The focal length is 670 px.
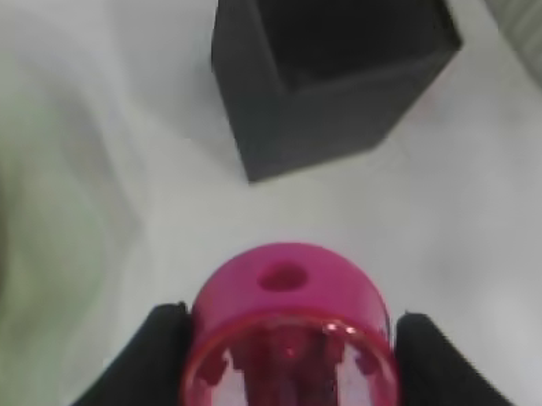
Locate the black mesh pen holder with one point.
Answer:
(332, 25)

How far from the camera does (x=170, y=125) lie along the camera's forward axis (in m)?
0.336

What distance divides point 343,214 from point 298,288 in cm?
23.8

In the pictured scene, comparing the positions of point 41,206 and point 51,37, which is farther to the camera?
point 51,37

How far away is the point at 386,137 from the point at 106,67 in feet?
0.482

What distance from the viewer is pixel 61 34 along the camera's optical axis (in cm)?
33.8

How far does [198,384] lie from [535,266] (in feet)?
0.934

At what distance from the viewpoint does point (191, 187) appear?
330 millimetres

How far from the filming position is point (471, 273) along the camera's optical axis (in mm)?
342

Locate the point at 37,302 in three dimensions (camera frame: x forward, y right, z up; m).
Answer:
(0.272, -0.092, -0.039)

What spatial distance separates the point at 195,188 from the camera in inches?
13.00

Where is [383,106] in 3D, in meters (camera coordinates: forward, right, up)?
(0.282, 0.047, 0.041)

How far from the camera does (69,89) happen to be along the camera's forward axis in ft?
1.090

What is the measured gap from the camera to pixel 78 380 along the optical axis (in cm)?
30.1

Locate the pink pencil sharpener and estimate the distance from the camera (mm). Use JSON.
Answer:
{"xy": [288, 376], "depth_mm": 106}

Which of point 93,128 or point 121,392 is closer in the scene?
point 121,392

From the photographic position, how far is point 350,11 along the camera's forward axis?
1.073ft

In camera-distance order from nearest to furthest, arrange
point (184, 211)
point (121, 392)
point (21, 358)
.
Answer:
point (121, 392) < point (21, 358) < point (184, 211)

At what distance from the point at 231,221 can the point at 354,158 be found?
7.3 cm
